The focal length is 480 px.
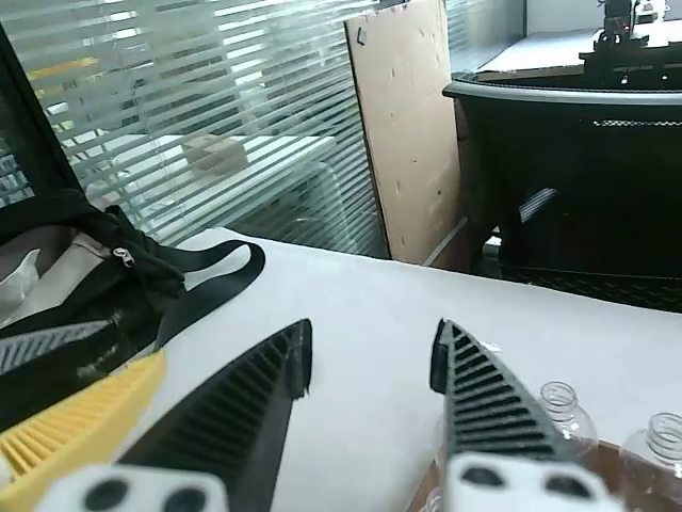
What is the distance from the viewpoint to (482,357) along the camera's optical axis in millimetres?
109

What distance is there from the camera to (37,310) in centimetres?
46.9

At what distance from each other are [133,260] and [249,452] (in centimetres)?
50.2

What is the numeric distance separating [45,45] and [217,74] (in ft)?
0.962

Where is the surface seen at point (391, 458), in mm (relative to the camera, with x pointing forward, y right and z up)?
(383, 33, -160)

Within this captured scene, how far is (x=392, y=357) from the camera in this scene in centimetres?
48.6

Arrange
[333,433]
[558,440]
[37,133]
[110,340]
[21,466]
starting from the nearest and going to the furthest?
[558,440]
[21,466]
[110,340]
[333,433]
[37,133]

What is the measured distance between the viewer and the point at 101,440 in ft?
0.510

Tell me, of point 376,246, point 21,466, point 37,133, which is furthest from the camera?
point 376,246

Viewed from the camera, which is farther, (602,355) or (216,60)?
(216,60)

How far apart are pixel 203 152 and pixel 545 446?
2.875ft

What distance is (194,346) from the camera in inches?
21.54

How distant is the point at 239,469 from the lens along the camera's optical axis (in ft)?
0.273

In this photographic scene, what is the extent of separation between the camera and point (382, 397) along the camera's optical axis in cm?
44.2

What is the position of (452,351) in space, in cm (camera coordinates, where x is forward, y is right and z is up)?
(11.3, 2.4, -2.2)

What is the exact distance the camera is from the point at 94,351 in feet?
0.633

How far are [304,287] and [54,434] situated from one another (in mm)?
472

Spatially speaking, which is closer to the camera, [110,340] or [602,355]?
[110,340]

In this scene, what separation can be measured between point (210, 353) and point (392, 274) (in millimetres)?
239

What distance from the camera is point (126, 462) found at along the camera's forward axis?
3.14 inches

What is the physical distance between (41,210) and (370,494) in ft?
1.393

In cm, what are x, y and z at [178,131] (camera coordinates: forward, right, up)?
(82.9, -29.5, 21.4)
